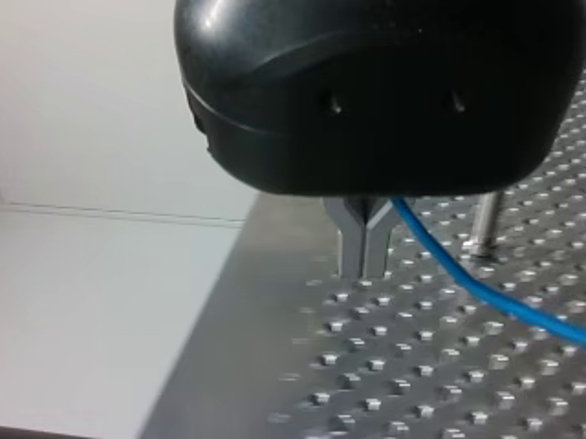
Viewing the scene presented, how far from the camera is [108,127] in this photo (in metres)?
1.398

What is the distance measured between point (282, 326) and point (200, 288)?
1.075 m

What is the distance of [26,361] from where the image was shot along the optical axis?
44.52 inches

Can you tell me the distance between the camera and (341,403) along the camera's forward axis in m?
0.213

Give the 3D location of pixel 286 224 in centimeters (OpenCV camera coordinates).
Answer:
(-0.4, 0.3, 31.9)

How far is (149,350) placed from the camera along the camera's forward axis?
3.754 feet

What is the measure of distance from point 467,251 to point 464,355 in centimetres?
7.4

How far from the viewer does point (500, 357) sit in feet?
0.755

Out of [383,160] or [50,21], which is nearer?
[383,160]

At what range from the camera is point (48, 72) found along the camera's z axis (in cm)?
134.9

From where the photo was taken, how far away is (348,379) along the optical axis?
224mm

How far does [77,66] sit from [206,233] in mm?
495

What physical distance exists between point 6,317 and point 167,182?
18.97 inches

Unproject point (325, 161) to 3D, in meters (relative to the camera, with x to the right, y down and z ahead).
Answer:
(0.005, -0.009, 0.086)

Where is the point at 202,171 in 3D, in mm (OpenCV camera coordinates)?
(-228, -122, 1423)

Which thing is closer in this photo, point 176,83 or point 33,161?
point 176,83

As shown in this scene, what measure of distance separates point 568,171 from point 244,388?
0.264 m

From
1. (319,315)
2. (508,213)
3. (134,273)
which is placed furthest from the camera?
(134,273)

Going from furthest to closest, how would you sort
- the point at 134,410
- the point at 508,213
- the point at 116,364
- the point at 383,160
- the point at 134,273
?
the point at 134,273
the point at 116,364
the point at 134,410
the point at 508,213
the point at 383,160

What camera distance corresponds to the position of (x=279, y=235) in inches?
12.21

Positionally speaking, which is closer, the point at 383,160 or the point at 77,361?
the point at 383,160

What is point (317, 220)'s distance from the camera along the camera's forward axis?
0.321 m

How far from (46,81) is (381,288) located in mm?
1308
